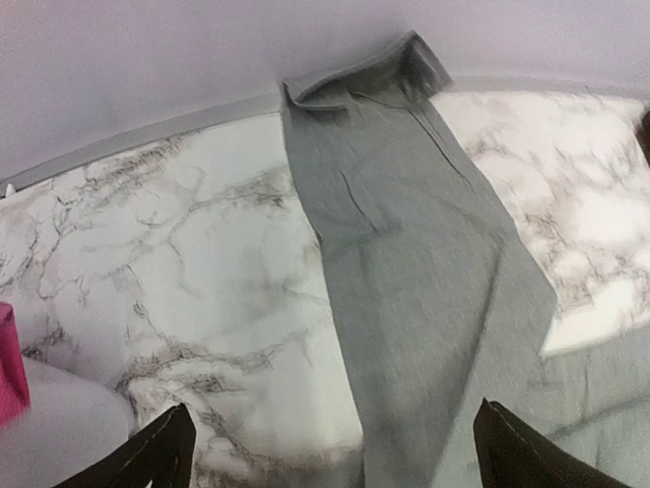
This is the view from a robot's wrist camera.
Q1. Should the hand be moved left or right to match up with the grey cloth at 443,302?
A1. Right.

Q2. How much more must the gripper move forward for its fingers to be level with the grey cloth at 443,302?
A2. 13.8 centimetres.

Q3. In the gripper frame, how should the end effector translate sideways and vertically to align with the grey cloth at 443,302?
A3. Right 7.9 centimetres; down 4.5 centimetres.

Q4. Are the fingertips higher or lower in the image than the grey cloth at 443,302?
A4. Lower.

